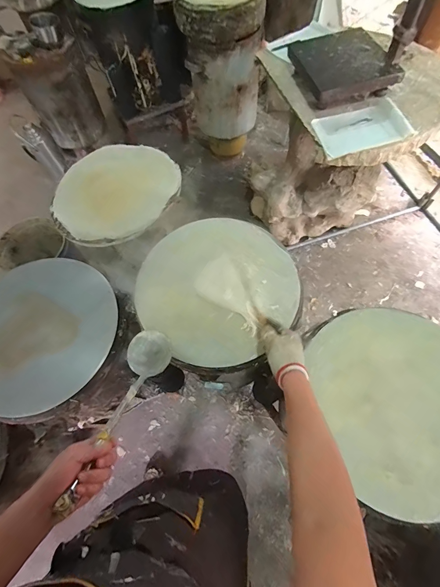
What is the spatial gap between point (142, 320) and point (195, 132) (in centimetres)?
220.7

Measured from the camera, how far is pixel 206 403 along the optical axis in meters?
1.397

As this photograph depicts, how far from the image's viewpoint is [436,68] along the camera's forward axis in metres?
1.205

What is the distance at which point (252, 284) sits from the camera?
704 millimetres

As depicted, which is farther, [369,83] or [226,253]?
[369,83]

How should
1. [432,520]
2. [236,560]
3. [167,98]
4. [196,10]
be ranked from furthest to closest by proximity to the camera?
[167,98], [196,10], [236,560], [432,520]

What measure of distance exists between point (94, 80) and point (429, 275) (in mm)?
2498

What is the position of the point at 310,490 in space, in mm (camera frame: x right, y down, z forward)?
(109, 238, 357)

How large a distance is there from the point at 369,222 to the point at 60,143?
2.055 meters

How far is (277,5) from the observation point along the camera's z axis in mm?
1849

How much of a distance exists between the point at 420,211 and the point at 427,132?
871 millimetres

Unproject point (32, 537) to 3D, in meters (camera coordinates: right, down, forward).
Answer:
(-0.227, 0.295, 0.358)

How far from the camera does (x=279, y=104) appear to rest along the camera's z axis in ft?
7.317

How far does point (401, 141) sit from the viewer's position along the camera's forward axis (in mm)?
1014

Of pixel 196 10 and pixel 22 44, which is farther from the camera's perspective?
pixel 22 44

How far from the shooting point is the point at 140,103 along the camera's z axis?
187.8 centimetres

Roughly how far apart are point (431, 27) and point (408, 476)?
7.535 feet

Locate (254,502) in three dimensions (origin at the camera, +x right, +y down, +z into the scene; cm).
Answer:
(14.6, 87.3, 123.6)

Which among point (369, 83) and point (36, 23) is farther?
point (36, 23)

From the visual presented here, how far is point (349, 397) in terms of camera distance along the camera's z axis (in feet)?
1.982

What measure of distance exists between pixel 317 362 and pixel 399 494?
0.262 meters

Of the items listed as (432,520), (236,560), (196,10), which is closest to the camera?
(432,520)

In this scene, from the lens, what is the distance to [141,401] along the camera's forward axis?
1081mm
